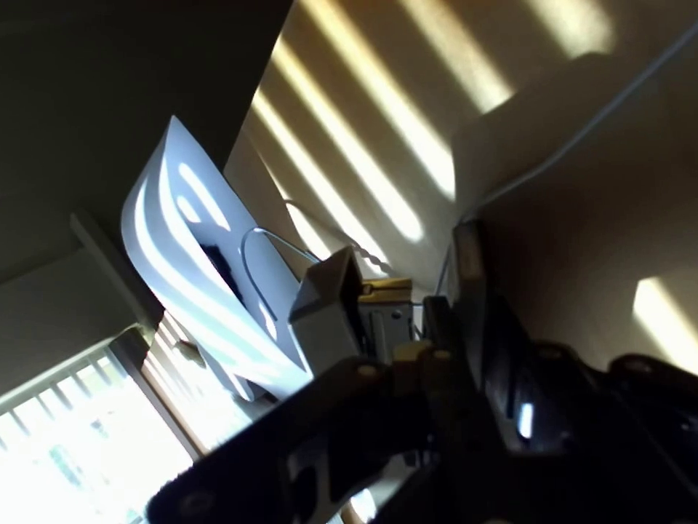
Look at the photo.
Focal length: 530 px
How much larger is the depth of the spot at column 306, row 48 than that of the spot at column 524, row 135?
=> 4.4 cm, approximately.
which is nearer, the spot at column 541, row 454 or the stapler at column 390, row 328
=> The nearer one is the spot at column 541, row 454.
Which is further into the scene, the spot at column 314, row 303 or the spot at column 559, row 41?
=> The spot at column 314, row 303, it's more distant.
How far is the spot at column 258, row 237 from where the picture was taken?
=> Roughly 27.7 cm.
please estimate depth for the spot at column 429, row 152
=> It's about 17.5 cm away.
